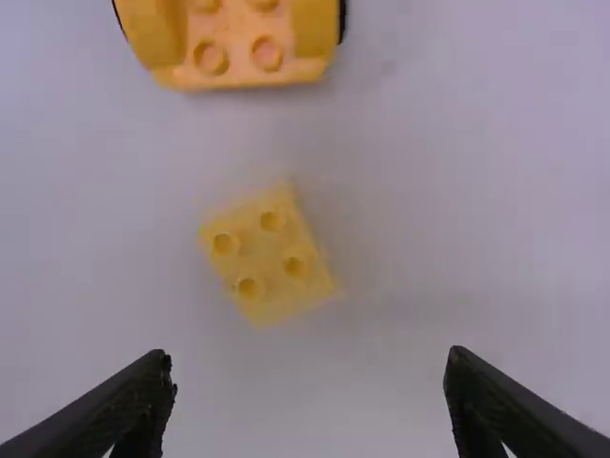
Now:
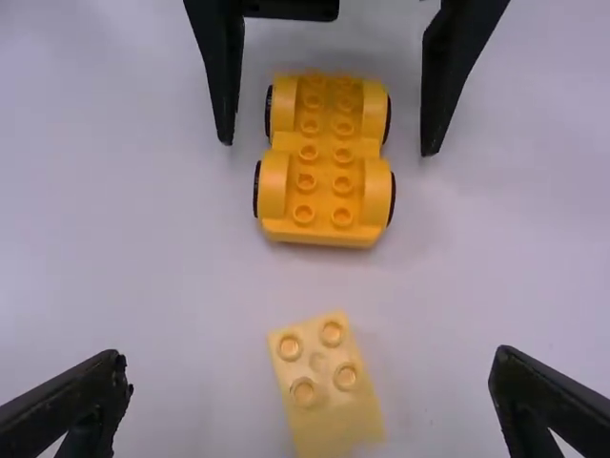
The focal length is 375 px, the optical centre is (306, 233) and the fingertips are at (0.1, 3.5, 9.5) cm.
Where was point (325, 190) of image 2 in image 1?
[234, 4]
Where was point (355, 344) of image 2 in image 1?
[300, 231]
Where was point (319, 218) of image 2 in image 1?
[232, 57]
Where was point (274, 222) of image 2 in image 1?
[168, 74]
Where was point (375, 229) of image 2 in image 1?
[317, 61]
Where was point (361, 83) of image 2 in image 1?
out of view
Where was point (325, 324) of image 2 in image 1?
[262, 216]
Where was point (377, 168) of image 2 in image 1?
out of view
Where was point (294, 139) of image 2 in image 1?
out of view
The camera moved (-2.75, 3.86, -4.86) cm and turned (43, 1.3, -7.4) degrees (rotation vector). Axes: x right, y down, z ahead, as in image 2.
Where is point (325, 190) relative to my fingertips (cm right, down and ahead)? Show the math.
In image 1: (234, 4)
Lens distortion: small
Without the rotation = (234, 4) rotated by (-43, -1.3, 7.4) degrees = (244, 302)
Disparity in y = 302 − 190 = 112 px
Pixels from centre = 302 − 233 = 69 px
Depth = (focal length × move down − pixels from centre × move ahead) / disparity = (375 × 3.86 − 69 × (-4.86)) / 112 = (1447.5 − (-335.34)) / 112 = 1782.84 / 112 = 15.9 cm
Right of the camera = (x − centre x) × depth / focal length = (325 − 306) × 15.9 / 375 = 0.8 cm
Down from the camera = (y − centre y) × depth / focal length = (190 − 233) × 15.9 / 375 = -1.8 cm
Offset = (right, down, depth) − fingertips = (0.8, -1.8, 15.9) − (0.1, 3.5, 9.5) = (0.7, -5.3, 6.4) cm
Between the fingers? no
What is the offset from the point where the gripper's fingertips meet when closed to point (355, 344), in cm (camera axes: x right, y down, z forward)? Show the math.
In image 1: (300, 231)
Lens distortion: small
Without the rotation = (300, 231) rotated by (-43, -1.3, 7.4) degrees = (264, 576)
Disparity in y = 576 − 344 = 232 px
Pixels from centre = 576 − 233 = 343 px
Depth = (focal length × move down − pixels from centre × move ahead) / disparity = (375 × 3.86 − 343 × (-4.86)) / 232 = (1447.5 − (-1666.98)) / 232 = 3114.48 / 232 = 13.4 cm
Right of the camera = (x − centre x) × depth / focal length = (355 − 306) × 13.4 / 375 = 1.8 cm
Down from the camera = (y − centre y) × depth / focal length = (344 − 233) × 13.4 / 375 = 4.0 cm
Offset = (right, down, depth) − fingertips = (1.8, 4.0, 13.4) − (0.1, 3.5, 9.5) = (1.7, 0.5, 3.9) cm
Between the fingers? no
